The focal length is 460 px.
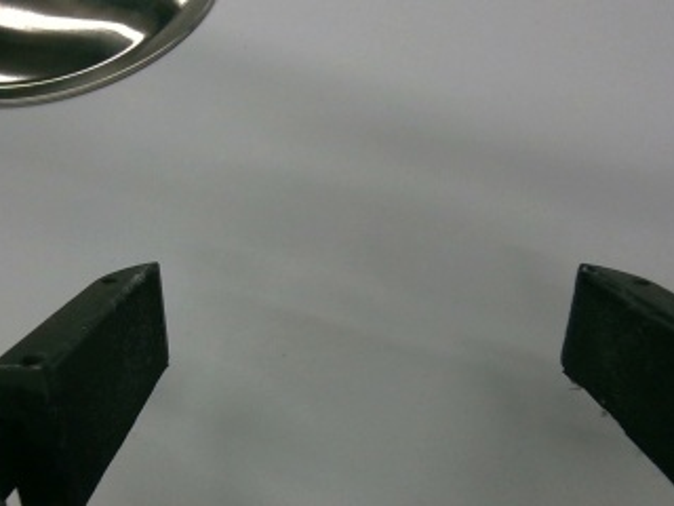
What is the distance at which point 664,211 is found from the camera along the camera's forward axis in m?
0.134

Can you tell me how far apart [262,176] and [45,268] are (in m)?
0.069

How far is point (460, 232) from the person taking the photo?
0.133 metres

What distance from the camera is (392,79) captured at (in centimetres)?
16.4

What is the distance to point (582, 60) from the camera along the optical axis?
0.544ft

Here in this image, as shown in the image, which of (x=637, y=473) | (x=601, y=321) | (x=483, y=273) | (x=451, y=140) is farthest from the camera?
(x=451, y=140)

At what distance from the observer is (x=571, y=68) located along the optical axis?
0.164 meters

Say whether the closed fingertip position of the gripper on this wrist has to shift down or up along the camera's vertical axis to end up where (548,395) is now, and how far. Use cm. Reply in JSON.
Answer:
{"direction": "down", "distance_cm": 2.5}

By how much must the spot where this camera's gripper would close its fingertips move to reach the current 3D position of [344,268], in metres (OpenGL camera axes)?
(-0.003, 0.004, -0.015)

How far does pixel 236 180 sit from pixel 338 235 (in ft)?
0.124

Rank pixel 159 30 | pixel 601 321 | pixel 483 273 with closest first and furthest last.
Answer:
pixel 601 321, pixel 483 273, pixel 159 30

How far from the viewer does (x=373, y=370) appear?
114 millimetres

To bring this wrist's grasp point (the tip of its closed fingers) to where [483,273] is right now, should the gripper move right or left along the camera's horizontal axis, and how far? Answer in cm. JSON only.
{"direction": "right", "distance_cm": 3.5}

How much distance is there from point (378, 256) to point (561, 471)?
0.067 meters

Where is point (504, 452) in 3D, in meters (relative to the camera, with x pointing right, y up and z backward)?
(0.038, -0.045, -0.105)

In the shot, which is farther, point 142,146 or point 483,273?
point 142,146

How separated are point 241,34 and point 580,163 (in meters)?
0.132

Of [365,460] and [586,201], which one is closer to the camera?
[365,460]

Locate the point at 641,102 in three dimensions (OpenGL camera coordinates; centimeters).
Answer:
(10.2, 5.1, -15.5)

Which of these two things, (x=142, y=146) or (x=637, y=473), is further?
(x=142, y=146)

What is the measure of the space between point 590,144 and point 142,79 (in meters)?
0.157

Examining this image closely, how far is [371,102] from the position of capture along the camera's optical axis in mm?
158

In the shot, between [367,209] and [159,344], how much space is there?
75 millimetres

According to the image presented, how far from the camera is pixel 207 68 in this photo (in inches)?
6.64

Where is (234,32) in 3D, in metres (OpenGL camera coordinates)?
(-0.040, 0.087, -0.179)

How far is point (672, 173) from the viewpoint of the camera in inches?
5.55

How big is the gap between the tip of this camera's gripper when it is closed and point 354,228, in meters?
0.026
